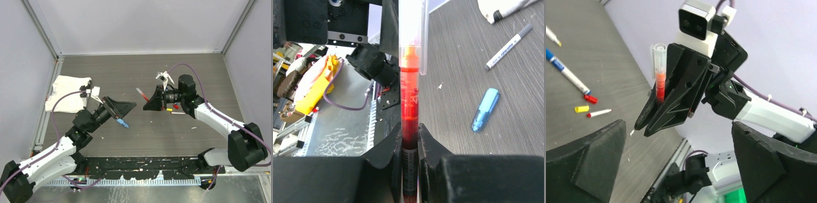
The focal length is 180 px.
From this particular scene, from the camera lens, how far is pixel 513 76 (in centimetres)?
34.3

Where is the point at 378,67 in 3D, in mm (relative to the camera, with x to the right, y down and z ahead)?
(-80, -91, 495)

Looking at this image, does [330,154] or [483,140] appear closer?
[483,140]

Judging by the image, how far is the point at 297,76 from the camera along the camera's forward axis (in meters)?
1.972

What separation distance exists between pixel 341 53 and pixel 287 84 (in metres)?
1.394

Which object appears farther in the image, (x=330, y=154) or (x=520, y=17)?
(x=330, y=154)

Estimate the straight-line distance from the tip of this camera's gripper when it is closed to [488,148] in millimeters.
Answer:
221

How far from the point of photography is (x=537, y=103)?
11.62 inches

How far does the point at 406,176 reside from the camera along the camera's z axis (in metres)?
0.109

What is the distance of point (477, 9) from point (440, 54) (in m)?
0.157

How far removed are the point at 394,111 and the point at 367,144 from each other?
119mm

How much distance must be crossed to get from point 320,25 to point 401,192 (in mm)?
176

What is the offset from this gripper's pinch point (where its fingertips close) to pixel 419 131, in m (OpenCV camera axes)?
(0.006, -0.001, -0.033)

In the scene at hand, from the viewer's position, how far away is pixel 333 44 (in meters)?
0.210

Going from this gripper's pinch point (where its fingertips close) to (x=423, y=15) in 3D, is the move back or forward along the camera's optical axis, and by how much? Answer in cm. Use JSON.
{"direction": "back", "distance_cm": 6.4}

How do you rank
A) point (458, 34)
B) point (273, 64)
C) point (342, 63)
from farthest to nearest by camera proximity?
point (273, 64), point (342, 63), point (458, 34)

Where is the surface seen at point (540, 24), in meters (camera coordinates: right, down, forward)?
(0.265, -0.155, 0.358)

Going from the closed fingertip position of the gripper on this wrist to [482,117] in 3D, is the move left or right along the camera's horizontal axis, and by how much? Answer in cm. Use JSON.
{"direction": "right", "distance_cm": 13.5}

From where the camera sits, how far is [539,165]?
32 mm

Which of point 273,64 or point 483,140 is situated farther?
point 273,64

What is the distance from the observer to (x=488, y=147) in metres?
0.311

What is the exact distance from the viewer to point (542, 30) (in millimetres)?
350

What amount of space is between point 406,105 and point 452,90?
1.105 feet

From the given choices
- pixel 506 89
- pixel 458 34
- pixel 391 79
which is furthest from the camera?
pixel 391 79

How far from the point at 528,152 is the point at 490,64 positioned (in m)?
0.188

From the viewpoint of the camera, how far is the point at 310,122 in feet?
2.606

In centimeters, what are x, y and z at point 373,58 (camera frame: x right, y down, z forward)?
(-8.9, -10.8, 47.0)
